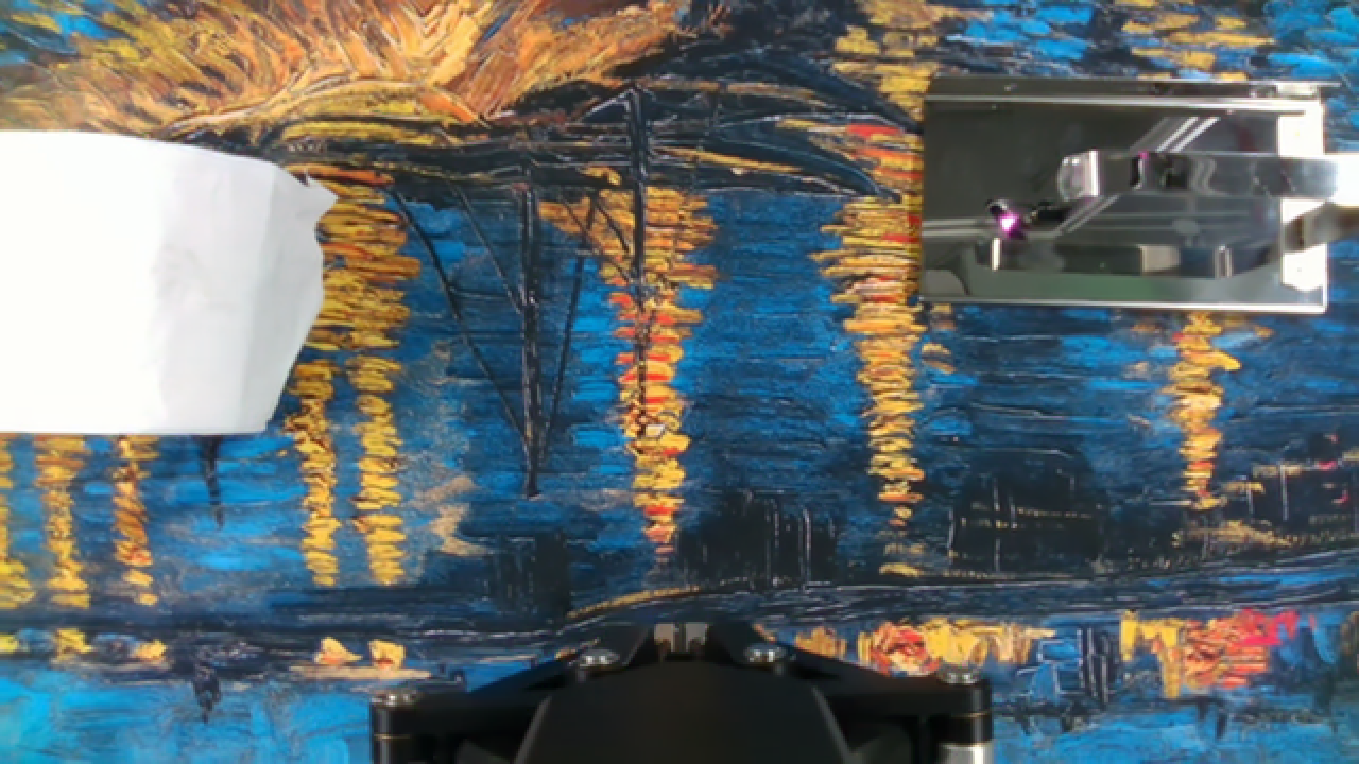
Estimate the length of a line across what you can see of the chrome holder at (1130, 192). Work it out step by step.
True span ≈ 10.3 cm
Edge pixels: (1138, 307), (1143, 82)
Apparent span = √((1143 − 1138)² + (307 − 82)²) = 225 px
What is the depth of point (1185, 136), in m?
0.441
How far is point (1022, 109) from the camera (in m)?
0.442
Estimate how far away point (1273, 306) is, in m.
0.441
